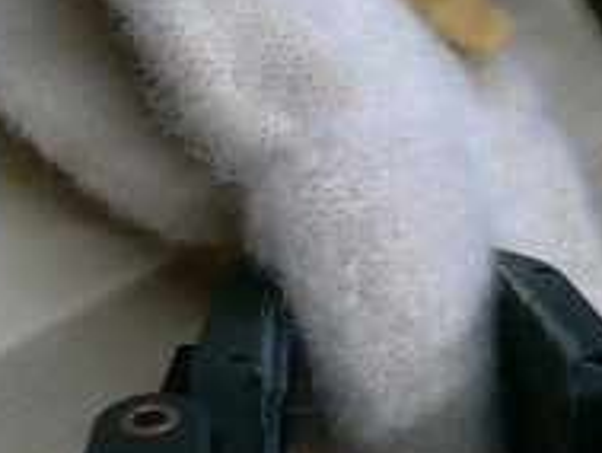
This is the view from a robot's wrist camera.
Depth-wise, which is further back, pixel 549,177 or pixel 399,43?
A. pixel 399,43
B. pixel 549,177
B. pixel 549,177
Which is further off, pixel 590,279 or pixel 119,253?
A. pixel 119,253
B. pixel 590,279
B. pixel 590,279
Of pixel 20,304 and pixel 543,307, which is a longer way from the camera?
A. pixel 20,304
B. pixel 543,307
A. pixel 20,304
